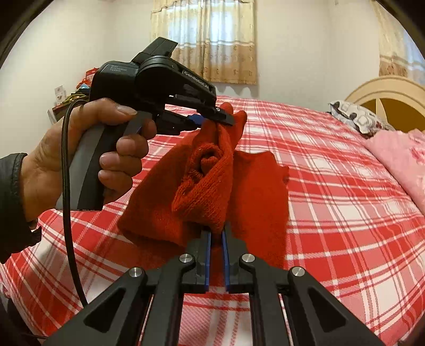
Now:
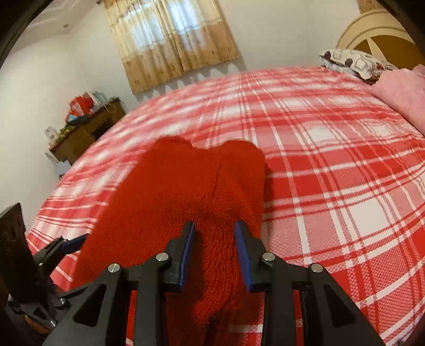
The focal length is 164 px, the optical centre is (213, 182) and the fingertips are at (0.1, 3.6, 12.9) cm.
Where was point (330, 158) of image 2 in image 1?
[327, 178]
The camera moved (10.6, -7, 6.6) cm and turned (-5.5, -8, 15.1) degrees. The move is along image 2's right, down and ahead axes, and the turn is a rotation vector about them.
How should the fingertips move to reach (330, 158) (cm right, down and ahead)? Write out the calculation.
Same point in image 1: (327, 178)
Lens distortion: too large to triangulate
Depth ≈ 18.9 cm
Right of the camera ≈ 16.8 cm
Down from the camera ≈ -3.5 cm
Offset = (right, down, depth) - fingertips = (16.8, -3.5, 18.9) - (0.1, 3.6, 12.9) = (16.7, -7.1, 6.0) cm
Is that point where the fingertips would close? no
